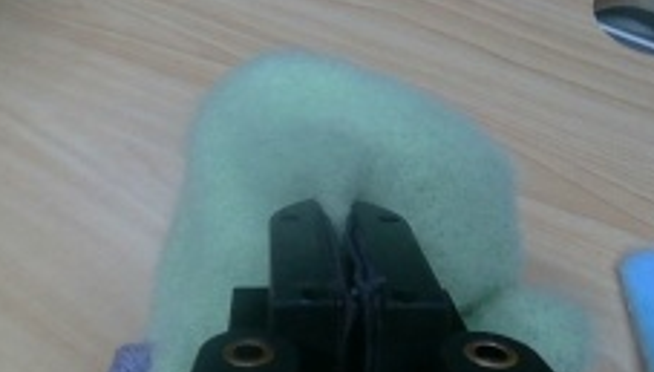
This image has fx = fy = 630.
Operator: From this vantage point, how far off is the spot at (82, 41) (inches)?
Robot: approx. 10.8 inches
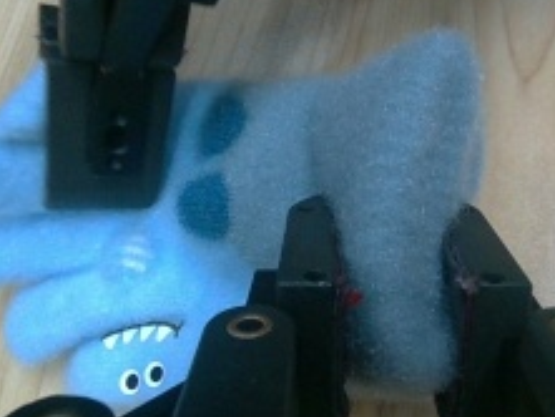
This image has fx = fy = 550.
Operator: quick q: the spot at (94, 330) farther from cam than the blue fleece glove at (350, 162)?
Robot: yep
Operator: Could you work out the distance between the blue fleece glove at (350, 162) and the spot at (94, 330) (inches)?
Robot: approx. 2.7 inches
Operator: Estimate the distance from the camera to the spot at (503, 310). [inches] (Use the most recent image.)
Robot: approx. 2.8 inches
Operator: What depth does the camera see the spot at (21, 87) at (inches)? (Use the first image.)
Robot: approx. 10.1 inches
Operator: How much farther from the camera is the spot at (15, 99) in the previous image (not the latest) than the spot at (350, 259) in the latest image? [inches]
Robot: 6.6 inches
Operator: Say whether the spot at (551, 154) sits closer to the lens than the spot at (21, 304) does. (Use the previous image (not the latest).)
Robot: nope
